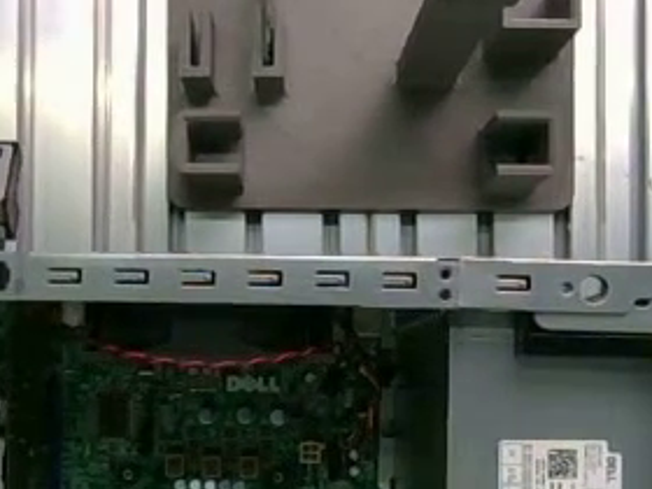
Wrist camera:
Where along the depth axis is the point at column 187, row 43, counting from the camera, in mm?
Roughly 463 mm.

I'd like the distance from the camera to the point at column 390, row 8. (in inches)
I'd estimate 19.3 in.

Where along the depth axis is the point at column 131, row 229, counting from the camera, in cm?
47.5 cm, roughly.

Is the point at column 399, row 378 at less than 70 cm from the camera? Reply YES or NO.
YES

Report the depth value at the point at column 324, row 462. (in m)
About 0.446 m from the camera.

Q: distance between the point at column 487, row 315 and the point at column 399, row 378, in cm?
Straight line: 13.9 cm.

